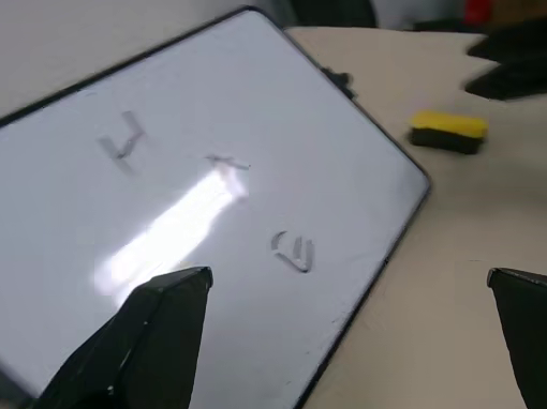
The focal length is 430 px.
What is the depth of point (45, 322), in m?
0.174
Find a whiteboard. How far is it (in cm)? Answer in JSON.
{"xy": [256, 177], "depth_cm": 25.6}
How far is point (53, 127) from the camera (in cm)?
20.7
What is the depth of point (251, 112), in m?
0.273
